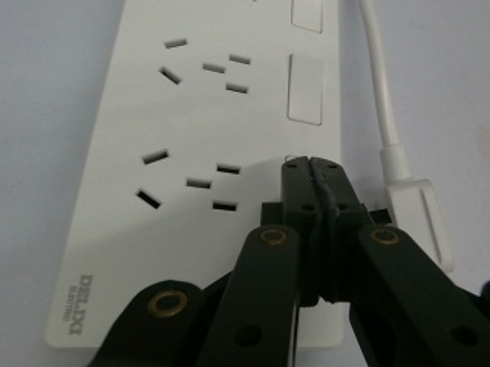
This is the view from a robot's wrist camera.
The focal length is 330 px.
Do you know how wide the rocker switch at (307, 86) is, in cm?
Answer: 1.4cm
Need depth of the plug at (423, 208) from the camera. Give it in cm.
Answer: 12.1cm
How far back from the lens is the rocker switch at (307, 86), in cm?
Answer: 13.3cm
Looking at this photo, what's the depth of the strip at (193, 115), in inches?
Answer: 4.5in
